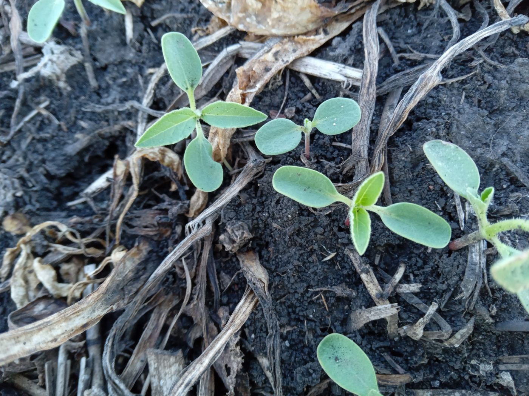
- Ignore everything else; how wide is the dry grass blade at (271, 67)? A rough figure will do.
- around 1 centimetre
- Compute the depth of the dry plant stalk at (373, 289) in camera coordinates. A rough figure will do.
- around 15 centimetres
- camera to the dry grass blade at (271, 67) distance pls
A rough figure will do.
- around 17 centimetres
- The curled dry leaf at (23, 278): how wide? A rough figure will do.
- around 1 centimetre
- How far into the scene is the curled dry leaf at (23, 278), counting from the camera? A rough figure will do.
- around 16 centimetres
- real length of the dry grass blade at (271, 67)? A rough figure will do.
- around 7 centimetres
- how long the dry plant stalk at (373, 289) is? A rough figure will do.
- around 3 centimetres
